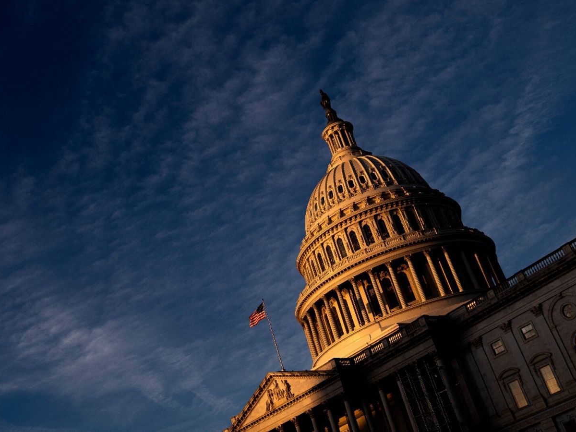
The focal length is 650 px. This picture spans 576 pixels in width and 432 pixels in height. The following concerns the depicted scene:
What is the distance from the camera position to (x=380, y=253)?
77.7 m

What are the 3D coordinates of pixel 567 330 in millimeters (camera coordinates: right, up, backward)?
(18839, -7754, -44629)

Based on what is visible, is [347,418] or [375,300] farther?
[375,300]

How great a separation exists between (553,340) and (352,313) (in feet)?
118

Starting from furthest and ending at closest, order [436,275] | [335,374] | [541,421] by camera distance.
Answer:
[436,275]
[335,374]
[541,421]

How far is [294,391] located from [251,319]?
14.9 metres

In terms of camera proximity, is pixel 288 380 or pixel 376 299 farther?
pixel 376 299

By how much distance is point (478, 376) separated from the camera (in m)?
49.9

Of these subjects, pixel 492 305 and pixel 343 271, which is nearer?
pixel 492 305

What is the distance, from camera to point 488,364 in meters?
49.2

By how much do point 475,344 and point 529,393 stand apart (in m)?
5.53

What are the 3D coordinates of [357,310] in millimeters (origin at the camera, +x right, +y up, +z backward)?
(8295, -11270, -77732)

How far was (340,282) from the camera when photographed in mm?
79664

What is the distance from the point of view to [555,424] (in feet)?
146

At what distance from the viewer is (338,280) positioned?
8003cm

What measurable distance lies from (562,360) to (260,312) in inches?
1511

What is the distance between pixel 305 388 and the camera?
61601 mm

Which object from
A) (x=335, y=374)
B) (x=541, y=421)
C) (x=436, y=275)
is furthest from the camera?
(x=436, y=275)

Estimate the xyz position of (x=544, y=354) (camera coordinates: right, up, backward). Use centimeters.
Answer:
(1773, -960, -4581)

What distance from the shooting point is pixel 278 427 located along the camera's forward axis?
6345 centimetres

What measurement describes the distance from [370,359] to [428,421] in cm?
731

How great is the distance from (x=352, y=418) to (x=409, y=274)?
25145mm

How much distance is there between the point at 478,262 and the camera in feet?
263
